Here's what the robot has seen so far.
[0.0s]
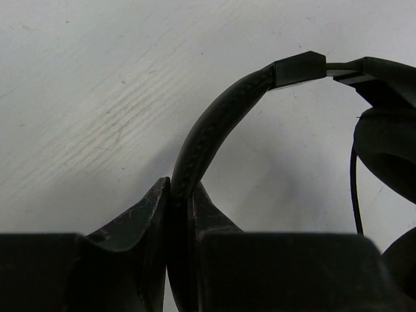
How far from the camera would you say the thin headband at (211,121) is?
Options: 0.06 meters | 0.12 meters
0.12 meters
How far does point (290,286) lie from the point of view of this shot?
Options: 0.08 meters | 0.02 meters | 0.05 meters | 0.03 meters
0.03 meters
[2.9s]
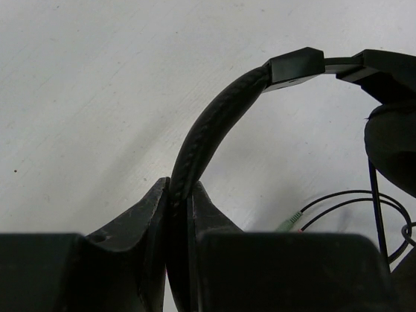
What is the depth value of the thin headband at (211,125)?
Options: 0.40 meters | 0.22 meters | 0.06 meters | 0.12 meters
0.12 meters
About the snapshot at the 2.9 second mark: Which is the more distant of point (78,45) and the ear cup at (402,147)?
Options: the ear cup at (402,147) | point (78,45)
point (78,45)
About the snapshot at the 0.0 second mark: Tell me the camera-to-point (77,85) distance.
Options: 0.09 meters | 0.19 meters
0.19 meters
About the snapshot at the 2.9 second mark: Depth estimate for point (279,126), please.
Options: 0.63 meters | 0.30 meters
0.30 meters
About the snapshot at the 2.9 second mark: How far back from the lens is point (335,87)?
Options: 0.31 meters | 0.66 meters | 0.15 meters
0.31 meters
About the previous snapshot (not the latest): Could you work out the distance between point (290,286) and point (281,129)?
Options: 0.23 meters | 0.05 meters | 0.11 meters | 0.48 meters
0.23 meters
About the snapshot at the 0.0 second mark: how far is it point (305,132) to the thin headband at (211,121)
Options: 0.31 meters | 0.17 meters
0.17 meters
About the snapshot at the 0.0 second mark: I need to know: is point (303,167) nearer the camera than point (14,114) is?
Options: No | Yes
No
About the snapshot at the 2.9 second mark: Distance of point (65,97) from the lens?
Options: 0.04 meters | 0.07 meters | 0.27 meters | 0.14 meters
0.27 meters
